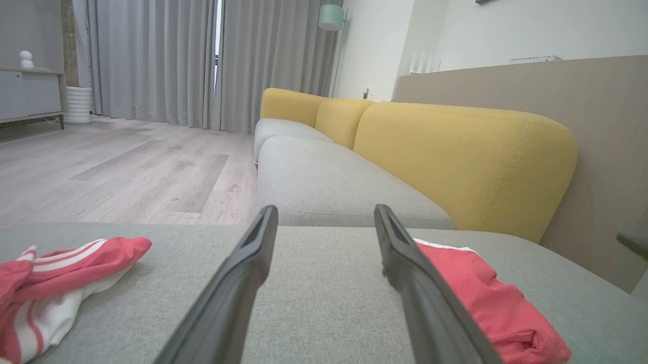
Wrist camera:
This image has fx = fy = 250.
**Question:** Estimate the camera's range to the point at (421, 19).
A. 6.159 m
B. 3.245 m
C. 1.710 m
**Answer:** C

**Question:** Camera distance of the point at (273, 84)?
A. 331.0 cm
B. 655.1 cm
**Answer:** A

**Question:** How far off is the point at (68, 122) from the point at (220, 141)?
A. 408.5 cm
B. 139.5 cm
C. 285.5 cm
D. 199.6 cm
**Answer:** B

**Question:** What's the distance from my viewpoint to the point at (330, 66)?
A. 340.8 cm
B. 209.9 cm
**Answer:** A

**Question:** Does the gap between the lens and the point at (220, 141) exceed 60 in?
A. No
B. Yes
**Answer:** B

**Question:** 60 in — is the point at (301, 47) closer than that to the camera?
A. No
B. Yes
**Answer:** A

